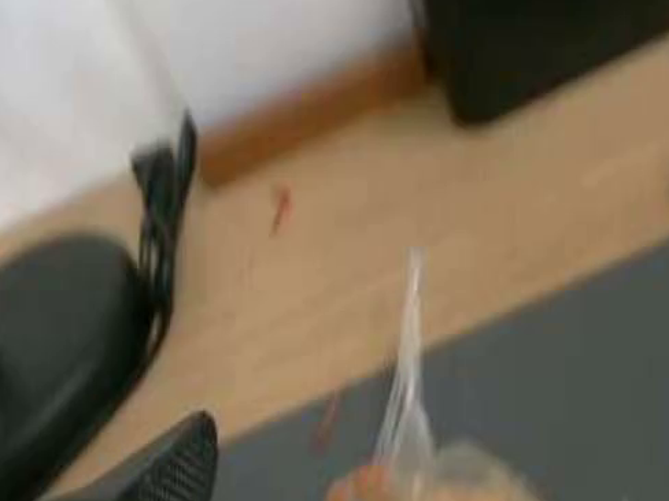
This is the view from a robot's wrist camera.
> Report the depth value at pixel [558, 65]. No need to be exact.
about 0.35 m
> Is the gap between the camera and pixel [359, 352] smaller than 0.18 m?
no
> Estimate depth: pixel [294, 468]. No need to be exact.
about 0.28 m
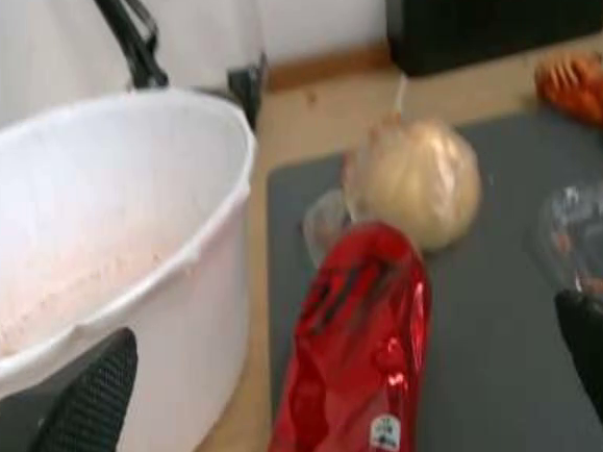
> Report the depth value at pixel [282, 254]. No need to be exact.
about 0.37 m
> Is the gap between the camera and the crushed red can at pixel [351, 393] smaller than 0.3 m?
yes
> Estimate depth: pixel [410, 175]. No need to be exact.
about 0.32 m
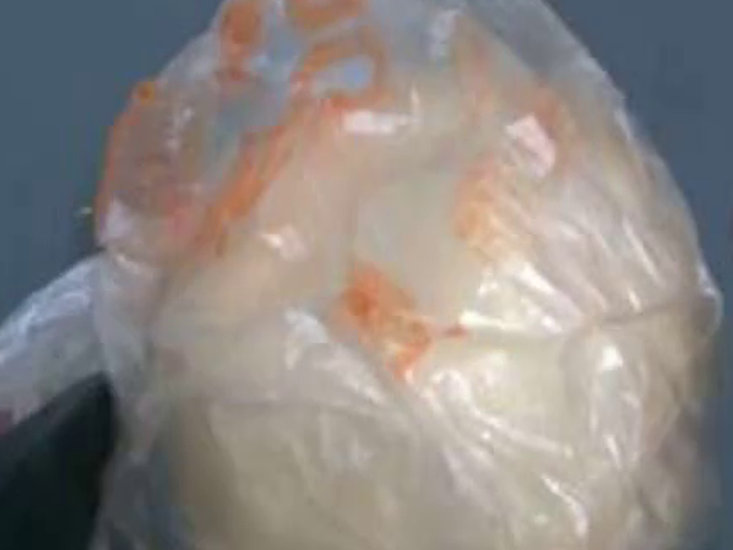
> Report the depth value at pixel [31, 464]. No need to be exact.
about 0.10 m
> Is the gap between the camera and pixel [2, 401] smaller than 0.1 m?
no
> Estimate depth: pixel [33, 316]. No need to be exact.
about 0.15 m
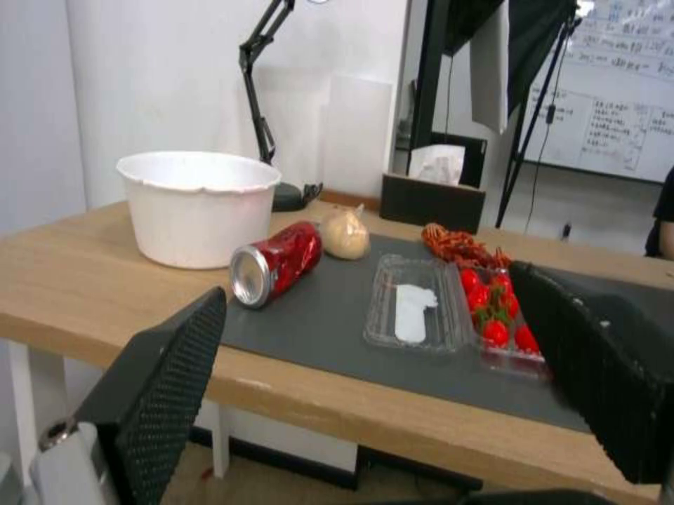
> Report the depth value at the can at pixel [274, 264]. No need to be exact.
about 0.39 m
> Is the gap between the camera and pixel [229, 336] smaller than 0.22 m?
no
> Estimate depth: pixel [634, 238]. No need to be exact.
about 2.64 m
